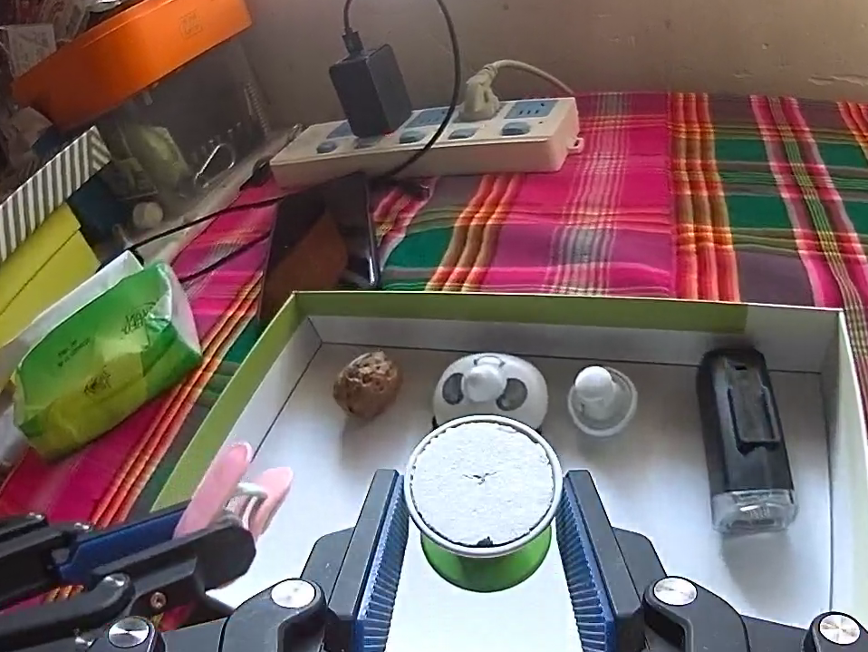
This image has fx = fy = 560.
Prompt: Suppose the image is a map with north at the bottom. Is the green-based spool north of the power strip?
Response: Yes.

Prompt: Sweeping your gaze down the frame from its upper edge, which would you notice first, the power strip or the green-based spool?
Response: The power strip.

